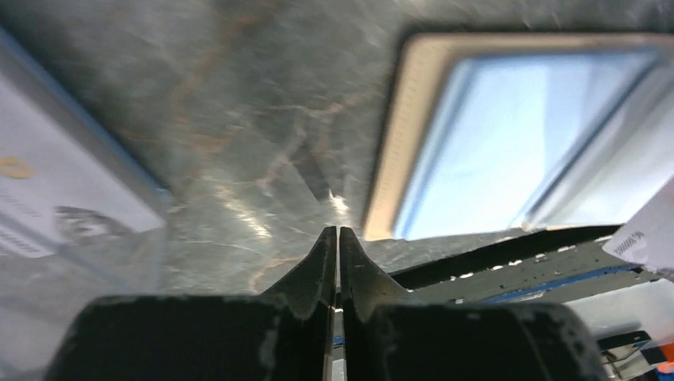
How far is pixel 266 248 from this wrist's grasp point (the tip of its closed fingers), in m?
0.044

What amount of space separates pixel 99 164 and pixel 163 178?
0.024m

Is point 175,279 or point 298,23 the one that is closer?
point 298,23

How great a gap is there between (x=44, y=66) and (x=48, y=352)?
0.236 meters

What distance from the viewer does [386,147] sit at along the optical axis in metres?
0.123

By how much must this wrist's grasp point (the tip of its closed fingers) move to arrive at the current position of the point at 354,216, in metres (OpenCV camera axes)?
(0.008, -0.007, 0.013)

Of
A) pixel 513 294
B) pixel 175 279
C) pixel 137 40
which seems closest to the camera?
pixel 137 40

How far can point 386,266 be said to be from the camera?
208 millimetres

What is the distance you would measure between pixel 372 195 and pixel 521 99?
6.9cm

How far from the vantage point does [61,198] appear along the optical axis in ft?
0.360

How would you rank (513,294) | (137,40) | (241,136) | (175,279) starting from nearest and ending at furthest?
(137,40) → (241,136) → (175,279) → (513,294)

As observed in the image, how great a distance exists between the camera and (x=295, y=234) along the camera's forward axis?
16.7cm

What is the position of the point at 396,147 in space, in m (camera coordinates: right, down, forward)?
(0.019, -0.016, 0.123)

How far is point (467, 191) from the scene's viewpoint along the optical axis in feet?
0.477

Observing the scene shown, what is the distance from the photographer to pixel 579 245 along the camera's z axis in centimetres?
22.6

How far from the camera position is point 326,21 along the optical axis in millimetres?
91

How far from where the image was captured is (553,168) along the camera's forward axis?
142 mm

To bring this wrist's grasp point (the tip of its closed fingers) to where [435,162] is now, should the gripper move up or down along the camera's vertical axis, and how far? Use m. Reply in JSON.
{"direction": "up", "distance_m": 0.029}

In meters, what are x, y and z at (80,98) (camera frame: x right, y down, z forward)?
(-0.075, -0.027, 0.097)

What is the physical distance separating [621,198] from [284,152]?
6.46 inches

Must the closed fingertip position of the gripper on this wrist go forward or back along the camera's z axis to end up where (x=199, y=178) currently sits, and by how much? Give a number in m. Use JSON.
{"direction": "back", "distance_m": 0.021}

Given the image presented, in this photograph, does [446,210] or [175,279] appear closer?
[446,210]

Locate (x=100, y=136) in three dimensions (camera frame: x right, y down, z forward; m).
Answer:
(-0.073, -0.017, 0.103)

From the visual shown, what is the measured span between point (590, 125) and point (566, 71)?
0.033 meters

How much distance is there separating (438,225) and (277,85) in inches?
3.92

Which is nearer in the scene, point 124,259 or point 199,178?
point 199,178

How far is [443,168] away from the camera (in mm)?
130
